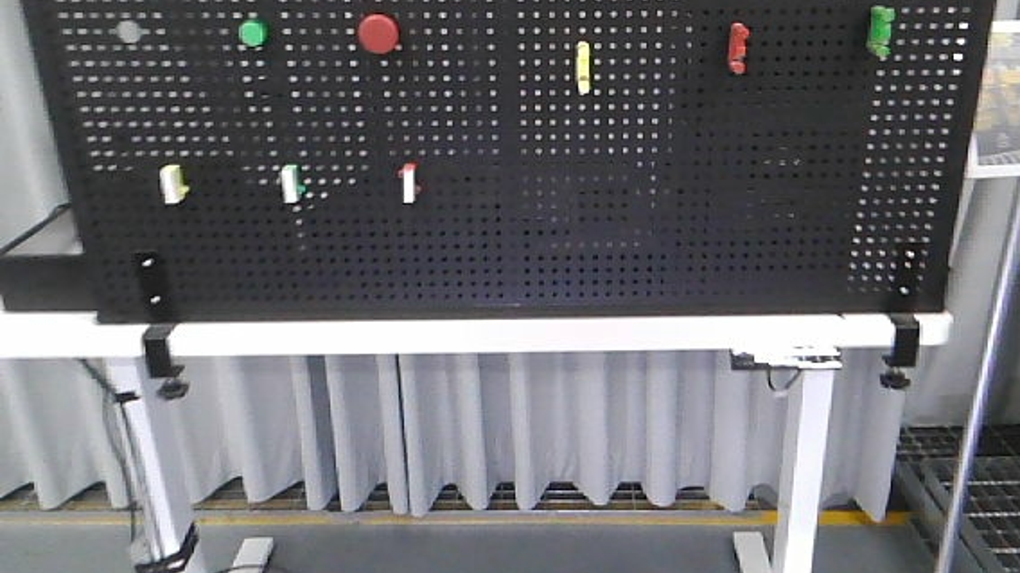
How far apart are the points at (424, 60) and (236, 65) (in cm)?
20.2
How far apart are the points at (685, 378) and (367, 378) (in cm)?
70.2
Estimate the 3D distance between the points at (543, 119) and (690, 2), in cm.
19.6
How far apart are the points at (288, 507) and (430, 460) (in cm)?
39.9
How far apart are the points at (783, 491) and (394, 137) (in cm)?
91.3
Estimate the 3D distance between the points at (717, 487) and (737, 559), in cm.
18.1
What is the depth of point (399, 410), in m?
1.895
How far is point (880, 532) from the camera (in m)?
1.998
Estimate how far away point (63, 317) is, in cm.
107.0
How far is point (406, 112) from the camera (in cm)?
94.4
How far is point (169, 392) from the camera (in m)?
1.424
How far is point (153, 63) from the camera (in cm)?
93.5
